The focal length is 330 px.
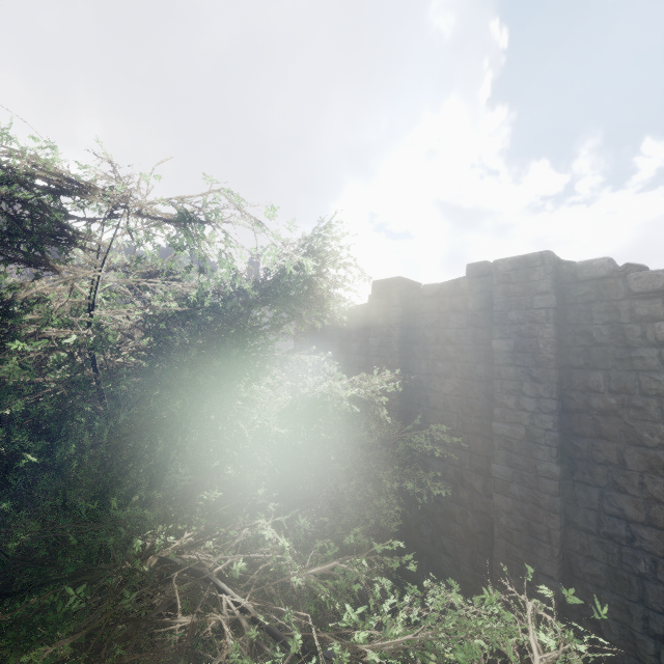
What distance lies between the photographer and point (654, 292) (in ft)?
20.9

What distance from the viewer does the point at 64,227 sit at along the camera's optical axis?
2.15 meters

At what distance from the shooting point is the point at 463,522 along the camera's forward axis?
874cm

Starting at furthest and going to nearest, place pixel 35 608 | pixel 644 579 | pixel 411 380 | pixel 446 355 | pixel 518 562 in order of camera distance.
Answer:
pixel 411 380 > pixel 446 355 > pixel 518 562 > pixel 644 579 > pixel 35 608

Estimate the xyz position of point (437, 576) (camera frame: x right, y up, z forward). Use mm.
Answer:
(2892, -6710, 9117)

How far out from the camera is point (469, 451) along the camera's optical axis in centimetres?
882

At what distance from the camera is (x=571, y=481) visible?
7.07 m

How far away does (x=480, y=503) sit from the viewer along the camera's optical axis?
27.7 ft

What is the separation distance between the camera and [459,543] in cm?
876

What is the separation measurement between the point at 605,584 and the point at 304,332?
1170 centimetres

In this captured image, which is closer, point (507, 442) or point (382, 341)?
point (507, 442)

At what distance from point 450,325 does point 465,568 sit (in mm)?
6381

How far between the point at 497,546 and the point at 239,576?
294 inches

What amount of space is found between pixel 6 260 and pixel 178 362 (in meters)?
1.62

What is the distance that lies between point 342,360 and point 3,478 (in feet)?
33.4

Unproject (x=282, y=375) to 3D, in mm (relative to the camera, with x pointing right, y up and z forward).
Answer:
(-950, -830, 6398)

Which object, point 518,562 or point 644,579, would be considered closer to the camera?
point 644,579

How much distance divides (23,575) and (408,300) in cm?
1015

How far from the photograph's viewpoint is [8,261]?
223 centimetres

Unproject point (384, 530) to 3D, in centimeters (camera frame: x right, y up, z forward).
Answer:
(161, -610, 1019)

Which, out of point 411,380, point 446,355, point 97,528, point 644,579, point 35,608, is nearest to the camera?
point 35,608

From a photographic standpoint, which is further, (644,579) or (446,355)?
(446,355)

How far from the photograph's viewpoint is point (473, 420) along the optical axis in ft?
29.0
